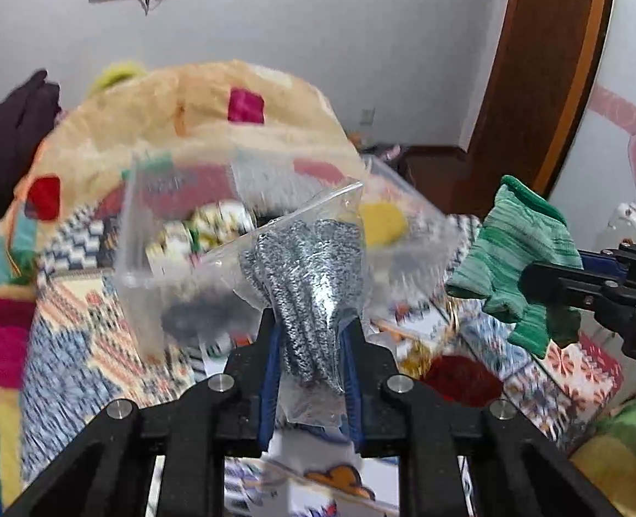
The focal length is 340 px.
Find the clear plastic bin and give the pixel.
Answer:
[142, 231]

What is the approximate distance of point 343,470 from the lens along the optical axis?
6.71 inches

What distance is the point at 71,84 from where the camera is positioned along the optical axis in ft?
3.333

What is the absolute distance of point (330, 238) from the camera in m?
0.132

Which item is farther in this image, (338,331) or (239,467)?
(239,467)

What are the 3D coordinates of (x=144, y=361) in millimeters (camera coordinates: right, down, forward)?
(-115, 71, 198)

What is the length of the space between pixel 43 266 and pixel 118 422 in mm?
300

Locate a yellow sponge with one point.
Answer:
[384,223]

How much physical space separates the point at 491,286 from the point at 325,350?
92 mm

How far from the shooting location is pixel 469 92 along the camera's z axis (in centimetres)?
192.0

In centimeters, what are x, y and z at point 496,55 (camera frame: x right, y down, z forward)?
(117.7, -129.0, 167.7)

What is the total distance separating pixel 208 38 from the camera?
3.839 feet

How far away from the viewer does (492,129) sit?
74.43 inches

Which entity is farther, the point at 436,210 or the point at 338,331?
the point at 436,210

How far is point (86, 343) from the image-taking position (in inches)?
7.61

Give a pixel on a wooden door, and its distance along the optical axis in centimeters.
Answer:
(554, 44), 126.3 centimeters

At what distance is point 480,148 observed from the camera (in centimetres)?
203.4

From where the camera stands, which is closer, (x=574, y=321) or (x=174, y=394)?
(x=574, y=321)

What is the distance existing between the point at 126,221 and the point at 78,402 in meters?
0.123

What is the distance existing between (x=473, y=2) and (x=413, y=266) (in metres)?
2.136
